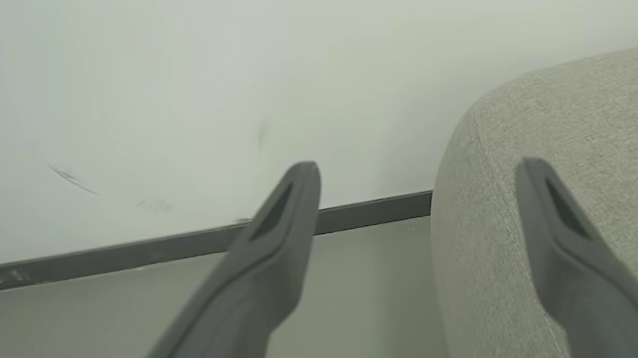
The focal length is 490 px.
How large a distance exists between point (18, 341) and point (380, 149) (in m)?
0.548

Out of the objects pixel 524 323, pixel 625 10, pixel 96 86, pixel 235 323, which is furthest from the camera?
pixel 96 86

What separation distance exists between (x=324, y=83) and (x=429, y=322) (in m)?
0.314

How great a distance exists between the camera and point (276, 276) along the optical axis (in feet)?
0.277

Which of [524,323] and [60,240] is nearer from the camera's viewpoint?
[524,323]

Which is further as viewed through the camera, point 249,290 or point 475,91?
point 475,91

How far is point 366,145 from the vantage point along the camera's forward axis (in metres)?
0.653

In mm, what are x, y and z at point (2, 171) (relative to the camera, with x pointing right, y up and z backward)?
(-398, 11, -690)

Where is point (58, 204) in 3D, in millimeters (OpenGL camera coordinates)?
(-344, -33, -722)

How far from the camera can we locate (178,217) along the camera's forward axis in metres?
0.735

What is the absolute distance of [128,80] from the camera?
60.4 centimetres

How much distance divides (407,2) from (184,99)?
285 mm

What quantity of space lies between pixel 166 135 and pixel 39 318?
0.332 meters

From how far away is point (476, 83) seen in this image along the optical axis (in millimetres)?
589

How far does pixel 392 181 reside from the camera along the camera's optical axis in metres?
0.690

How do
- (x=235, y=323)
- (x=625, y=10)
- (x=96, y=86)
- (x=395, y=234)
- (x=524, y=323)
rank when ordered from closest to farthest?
(x=235, y=323) < (x=524, y=323) < (x=625, y=10) < (x=96, y=86) < (x=395, y=234)

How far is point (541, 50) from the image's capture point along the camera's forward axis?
55.9cm

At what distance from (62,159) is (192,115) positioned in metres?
0.183

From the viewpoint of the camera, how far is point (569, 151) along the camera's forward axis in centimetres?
24.9

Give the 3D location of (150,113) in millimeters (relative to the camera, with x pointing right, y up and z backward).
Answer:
(-198, 80, -632)

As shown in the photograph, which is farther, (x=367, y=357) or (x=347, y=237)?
(x=347, y=237)

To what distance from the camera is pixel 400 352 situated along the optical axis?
0.573 meters

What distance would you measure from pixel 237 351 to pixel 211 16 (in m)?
0.530
